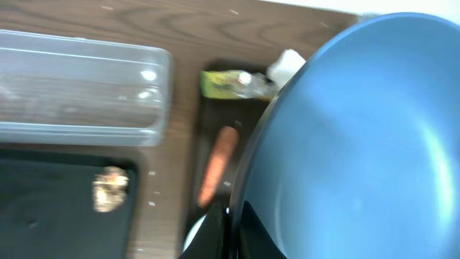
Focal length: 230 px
Query: Is the orange carrot skinnier than 5.1 cm? (yes/no)
Result: Yes.
Query: Image-space vertical direction of the orange carrot relative to the white tissue: up or down?
Result: Down.
